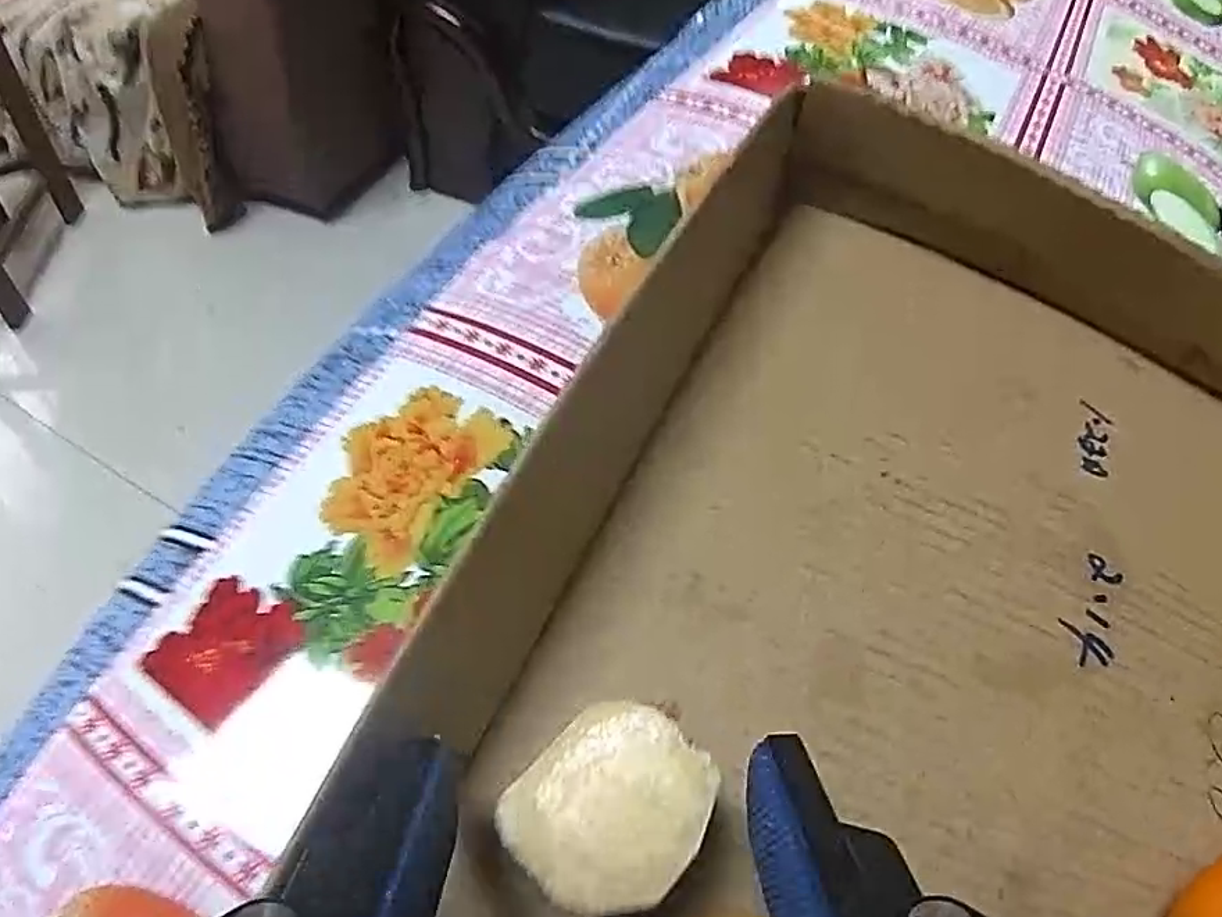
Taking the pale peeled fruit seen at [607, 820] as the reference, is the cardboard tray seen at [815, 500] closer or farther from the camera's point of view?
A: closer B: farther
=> B: farther
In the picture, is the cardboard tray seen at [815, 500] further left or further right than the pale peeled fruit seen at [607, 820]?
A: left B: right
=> B: right
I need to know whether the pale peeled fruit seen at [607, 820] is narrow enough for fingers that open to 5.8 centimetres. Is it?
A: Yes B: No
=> A: Yes
